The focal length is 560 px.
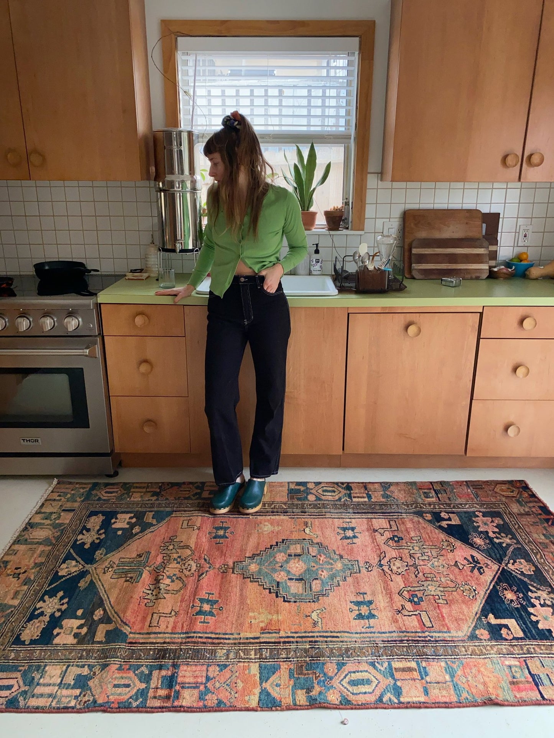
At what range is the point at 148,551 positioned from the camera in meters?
2.08

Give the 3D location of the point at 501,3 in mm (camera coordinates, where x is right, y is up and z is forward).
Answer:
(914, 1490, 2266)

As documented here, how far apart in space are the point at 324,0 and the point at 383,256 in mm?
1188

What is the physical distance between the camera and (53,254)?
2.84 metres

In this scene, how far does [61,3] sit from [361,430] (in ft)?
7.17

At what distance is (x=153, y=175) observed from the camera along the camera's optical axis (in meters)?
2.61

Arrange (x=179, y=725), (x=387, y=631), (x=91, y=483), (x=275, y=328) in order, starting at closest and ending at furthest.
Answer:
(x=179, y=725)
(x=387, y=631)
(x=275, y=328)
(x=91, y=483)

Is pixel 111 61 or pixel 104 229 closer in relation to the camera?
pixel 111 61

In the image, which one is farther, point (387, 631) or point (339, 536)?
point (339, 536)

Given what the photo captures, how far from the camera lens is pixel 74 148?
7.92 ft

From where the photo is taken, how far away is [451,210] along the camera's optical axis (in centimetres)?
279

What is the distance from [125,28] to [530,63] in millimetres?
1687

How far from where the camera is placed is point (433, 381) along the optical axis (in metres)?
2.46

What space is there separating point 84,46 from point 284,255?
4.10 feet

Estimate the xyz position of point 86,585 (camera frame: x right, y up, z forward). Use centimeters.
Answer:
(-66, -74, 191)

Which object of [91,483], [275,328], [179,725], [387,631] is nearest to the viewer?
[179,725]

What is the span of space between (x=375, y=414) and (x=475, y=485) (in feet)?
1.84

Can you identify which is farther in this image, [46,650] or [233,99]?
[233,99]

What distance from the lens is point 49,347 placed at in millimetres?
2379

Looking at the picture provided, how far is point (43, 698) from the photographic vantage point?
151cm

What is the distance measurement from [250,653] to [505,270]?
6.88 feet

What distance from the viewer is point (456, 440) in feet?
8.42

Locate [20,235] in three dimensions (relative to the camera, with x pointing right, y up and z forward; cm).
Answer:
(-130, 68, 282)
